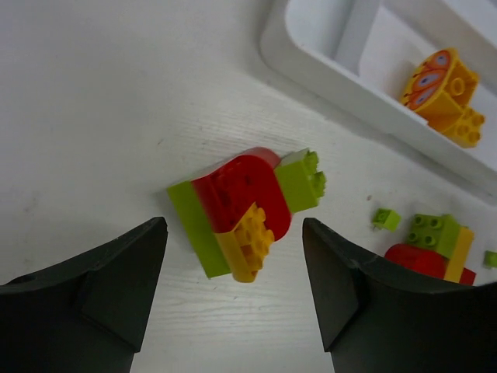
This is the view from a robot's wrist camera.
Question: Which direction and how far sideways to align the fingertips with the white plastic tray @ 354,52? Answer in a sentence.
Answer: The lateral offset of the white plastic tray @ 354,52 from the gripper fingertips is 8.1 centimeters right.

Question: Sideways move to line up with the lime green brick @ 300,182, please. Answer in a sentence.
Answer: The arm's lateral step to align the jaws with the lime green brick @ 300,182 is 3.8 centimeters right.

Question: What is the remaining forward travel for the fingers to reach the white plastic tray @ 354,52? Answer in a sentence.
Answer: Depth-wise, along the approach, the white plastic tray @ 354,52 lies in front of the fingers by 13.1 centimeters.

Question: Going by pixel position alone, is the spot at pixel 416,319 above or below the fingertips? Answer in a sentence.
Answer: The spot at pixel 416,319 appears below the fingertips in the photo.

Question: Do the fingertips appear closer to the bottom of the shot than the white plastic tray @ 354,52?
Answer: Yes.

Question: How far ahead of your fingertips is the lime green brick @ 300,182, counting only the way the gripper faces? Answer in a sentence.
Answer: The gripper's remaining advance to be level with the lime green brick @ 300,182 is 4.3 centimeters.

